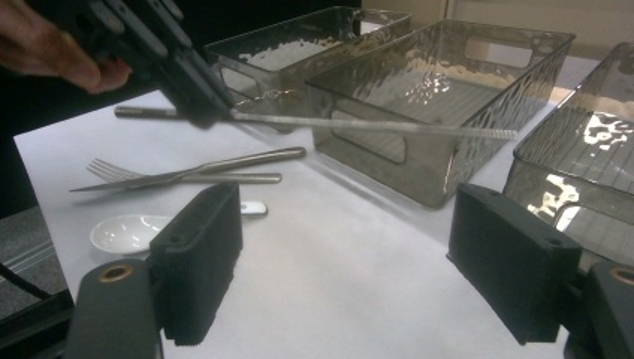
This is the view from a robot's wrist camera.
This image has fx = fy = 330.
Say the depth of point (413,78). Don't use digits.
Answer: Forty-three centimetres.
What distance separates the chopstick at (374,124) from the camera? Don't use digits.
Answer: Twenty-five centimetres.
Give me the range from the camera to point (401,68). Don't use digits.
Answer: Forty centimetres.
